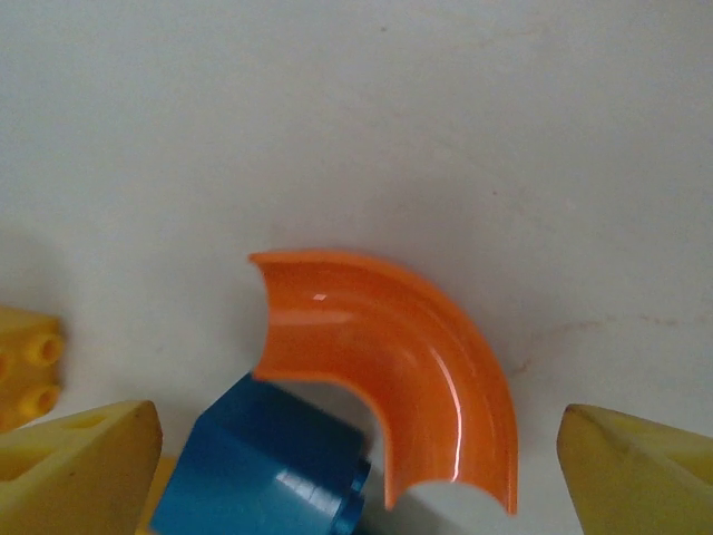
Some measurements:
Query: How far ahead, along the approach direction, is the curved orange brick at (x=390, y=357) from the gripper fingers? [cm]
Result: Approx. 1.7 centimetres
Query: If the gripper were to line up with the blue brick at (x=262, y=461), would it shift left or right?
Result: Left
